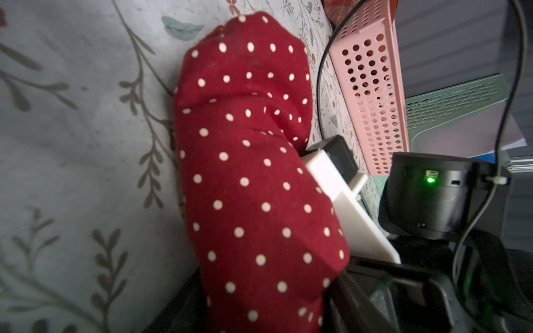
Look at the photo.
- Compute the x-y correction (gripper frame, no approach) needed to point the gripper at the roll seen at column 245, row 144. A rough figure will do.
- left 0.01 m; up 0.06 m
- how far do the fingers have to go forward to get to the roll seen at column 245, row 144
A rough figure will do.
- 0.01 m
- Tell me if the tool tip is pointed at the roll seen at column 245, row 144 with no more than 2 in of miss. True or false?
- false
